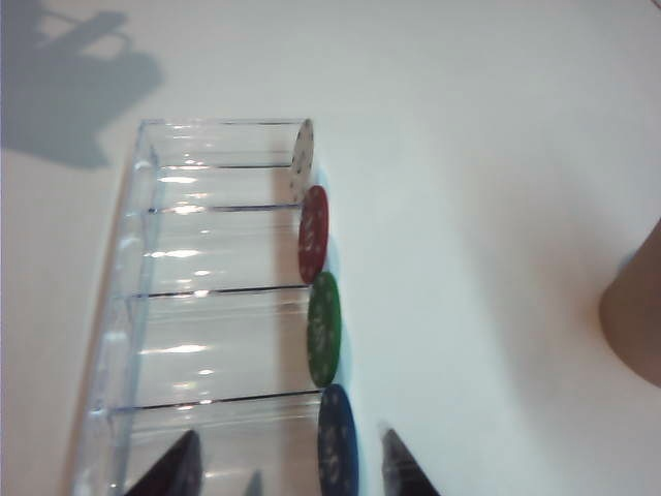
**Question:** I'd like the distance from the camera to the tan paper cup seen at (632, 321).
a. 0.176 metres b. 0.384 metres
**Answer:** a.

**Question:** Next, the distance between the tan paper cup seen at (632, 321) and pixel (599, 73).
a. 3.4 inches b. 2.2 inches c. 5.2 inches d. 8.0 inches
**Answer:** d.

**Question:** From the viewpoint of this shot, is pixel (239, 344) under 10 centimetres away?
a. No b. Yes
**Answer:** a.

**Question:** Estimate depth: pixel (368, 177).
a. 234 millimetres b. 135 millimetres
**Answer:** a.

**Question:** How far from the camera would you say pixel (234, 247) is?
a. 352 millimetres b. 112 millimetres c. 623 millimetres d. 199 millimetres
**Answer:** d.

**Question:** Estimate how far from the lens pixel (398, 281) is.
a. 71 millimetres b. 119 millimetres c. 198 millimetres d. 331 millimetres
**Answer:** c.

